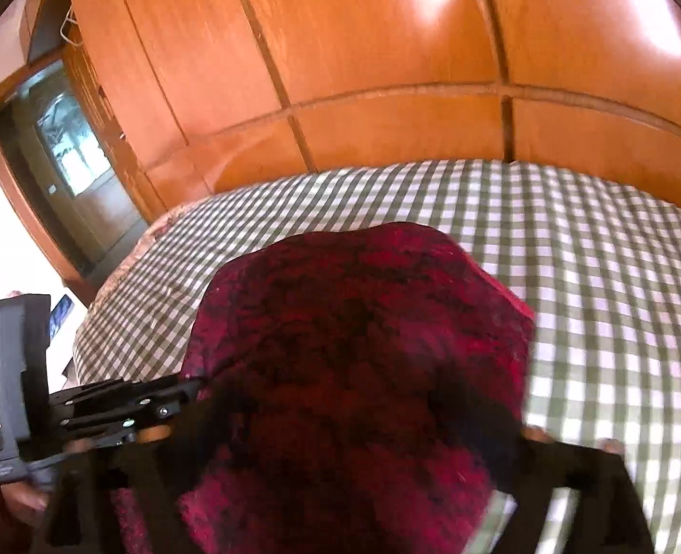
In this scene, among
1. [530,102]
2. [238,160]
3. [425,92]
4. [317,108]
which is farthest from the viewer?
[238,160]

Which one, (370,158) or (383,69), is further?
(370,158)

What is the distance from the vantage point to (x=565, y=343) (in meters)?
0.17

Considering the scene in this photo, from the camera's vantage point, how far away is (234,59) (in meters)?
0.45

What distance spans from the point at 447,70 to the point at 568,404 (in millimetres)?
445

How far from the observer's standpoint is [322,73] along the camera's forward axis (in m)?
0.43

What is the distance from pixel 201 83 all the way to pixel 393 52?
438mm

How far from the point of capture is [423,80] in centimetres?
37.3

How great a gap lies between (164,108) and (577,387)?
0.95 meters

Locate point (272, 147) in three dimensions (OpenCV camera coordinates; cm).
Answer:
(-14.5, -27.9, 58.0)

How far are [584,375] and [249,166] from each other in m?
0.71

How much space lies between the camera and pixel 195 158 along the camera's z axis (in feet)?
2.26

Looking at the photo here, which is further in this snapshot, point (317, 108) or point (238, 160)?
point (238, 160)

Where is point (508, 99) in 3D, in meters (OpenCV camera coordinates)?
(0.246, -0.269, 0.329)

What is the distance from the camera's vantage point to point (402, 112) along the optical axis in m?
0.43

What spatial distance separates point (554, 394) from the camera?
0.15 meters

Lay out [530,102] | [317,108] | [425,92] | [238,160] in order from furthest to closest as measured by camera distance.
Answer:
[238,160]
[317,108]
[425,92]
[530,102]

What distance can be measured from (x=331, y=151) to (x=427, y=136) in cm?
18.6

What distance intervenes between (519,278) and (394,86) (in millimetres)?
360

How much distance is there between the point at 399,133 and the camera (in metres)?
0.46

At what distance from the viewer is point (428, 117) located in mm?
412

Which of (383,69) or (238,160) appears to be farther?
(238,160)

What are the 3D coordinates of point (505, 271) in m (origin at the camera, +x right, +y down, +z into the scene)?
(0.148, -0.007, 0.236)
